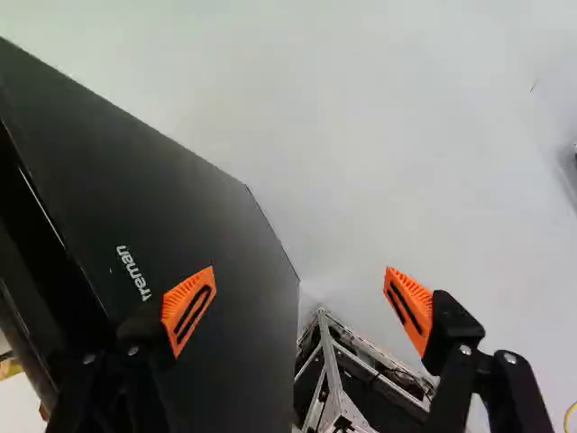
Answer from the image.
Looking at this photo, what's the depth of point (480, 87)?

34.6 inches

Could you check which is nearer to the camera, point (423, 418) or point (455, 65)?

point (423, 418)

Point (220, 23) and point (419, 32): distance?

32.7 inches

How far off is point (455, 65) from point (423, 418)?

50.2 inches

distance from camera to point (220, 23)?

34.8 inches

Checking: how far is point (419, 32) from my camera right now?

34.4 inches

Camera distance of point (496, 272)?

34.8 inches

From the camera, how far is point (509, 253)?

34.7 inches

